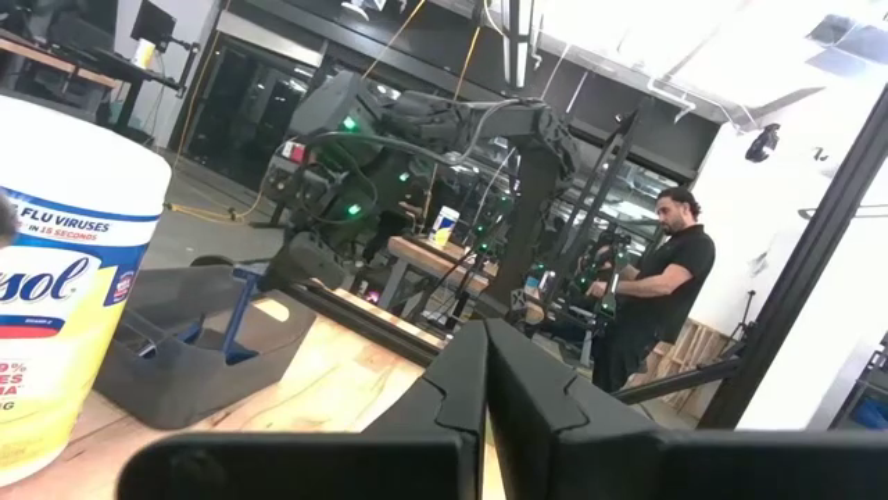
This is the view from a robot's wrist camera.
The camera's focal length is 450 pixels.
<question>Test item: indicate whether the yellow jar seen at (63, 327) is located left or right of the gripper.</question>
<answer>left</answer>
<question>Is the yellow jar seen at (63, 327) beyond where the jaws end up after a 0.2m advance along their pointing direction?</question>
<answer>no</answer>
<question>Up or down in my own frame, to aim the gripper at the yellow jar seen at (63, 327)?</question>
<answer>down</answer>
